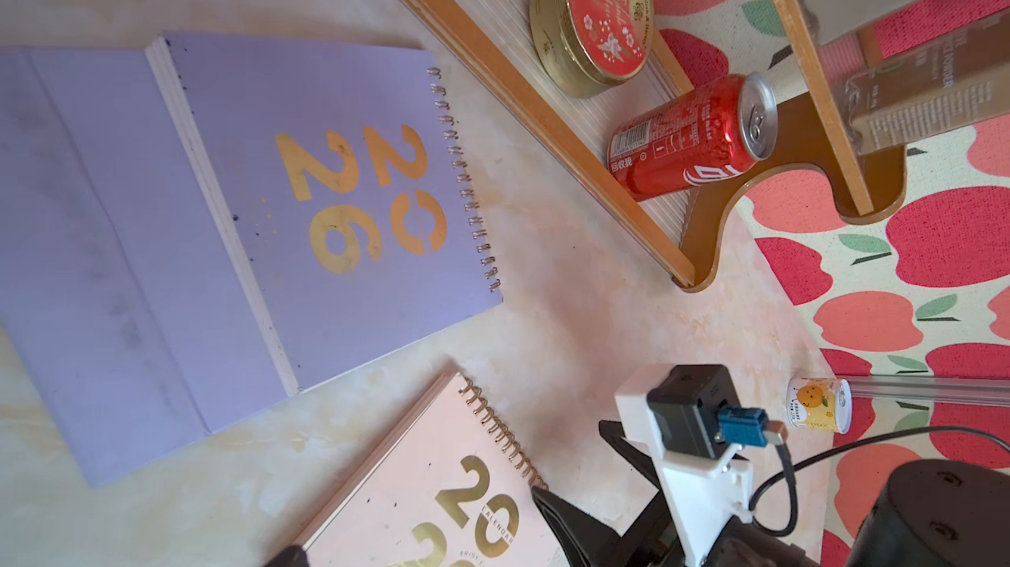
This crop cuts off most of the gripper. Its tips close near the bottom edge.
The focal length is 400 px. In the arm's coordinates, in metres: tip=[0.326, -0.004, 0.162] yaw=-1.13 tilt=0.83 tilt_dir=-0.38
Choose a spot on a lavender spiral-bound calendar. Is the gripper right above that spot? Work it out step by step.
Lavender spiral-bound calendar: pixel (337, 189)
Where the gripper would land: (332, 452)
Offset right in the image ≈ -0.004 m
Offset up in the image ≈ 0.127 m
Image right, in the arm's axes = (cos(yaw), sin(yaw)) = (cos(-1.13), sin(-1.13)) = (0.427, -0.904)
Image up, in the arm's axes = (-sin(yaw), cos(yaw)) = (0.904, 0.427)
Move = offset right × image right + offset up × image up = -0.004 × (0.427, -0.904) + 0.127 × (0.904, 0.427) = (0.113, 0.058) m
Goal = tip + move = (0.326, -0.004) + (0.113, 0.058) = (0.439, 0.054) m
Distance to move = √(0.113² + 0.058²) = 0.127 m
Lined up (within 0.02 m)? 0.127 ≥ 0.02, so no
